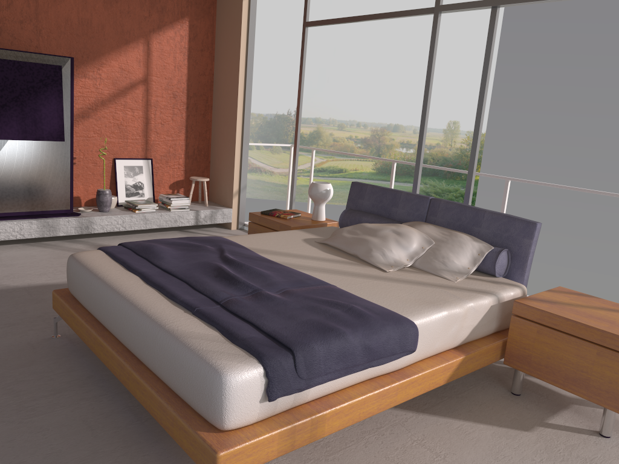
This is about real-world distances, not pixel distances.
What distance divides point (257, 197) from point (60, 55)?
18495 millimetres

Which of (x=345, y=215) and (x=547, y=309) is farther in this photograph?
(x=345, y=215)

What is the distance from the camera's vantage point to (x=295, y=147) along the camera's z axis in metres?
5.86

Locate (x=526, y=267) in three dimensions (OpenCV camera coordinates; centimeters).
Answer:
(138, 23, 342)

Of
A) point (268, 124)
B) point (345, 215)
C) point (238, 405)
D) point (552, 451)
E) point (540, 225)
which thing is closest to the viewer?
point (238, 405)

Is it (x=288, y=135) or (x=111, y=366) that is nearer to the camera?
(x=111, y=366)

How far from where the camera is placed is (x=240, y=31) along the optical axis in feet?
20.5

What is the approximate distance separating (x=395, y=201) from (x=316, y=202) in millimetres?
812

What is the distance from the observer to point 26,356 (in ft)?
10.1

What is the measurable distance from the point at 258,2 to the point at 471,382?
2162cm

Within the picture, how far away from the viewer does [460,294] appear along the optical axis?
302 cm

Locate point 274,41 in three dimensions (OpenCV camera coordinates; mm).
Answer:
(-1473, -7918, 22326)

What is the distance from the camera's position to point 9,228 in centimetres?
508

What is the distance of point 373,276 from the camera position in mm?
3232

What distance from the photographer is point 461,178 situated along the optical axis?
2366 cm

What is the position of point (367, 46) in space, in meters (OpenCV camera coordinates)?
(2.44, -7.75, 22.42)

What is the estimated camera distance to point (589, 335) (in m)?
2.71

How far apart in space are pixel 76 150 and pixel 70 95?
74 cm

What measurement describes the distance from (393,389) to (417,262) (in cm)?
118

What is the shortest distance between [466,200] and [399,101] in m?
19.6

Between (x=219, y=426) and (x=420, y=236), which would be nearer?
(x=219, y=426)

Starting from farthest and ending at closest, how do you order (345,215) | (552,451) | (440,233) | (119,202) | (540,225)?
1. (119,202)
2. (345,215)
3. (440,233)
4. (540,225)
5. (552,451)

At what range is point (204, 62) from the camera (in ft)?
21.7
